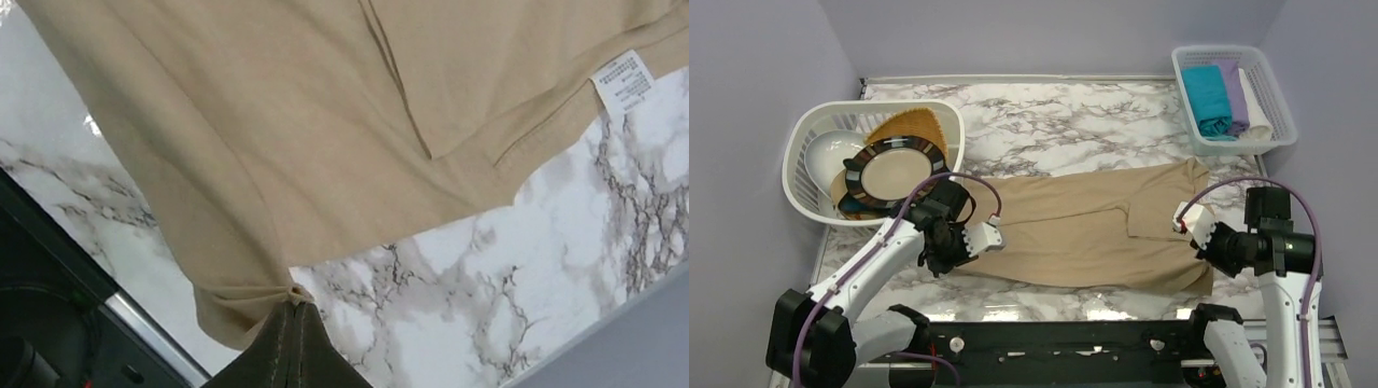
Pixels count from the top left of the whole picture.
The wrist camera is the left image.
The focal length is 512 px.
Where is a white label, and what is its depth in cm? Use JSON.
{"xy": [622, 76], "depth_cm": 28.9}
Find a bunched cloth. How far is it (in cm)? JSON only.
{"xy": [289, 128], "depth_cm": 26.0}
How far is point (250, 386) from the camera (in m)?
0.088
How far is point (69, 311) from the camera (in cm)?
25.6
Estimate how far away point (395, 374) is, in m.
0.355
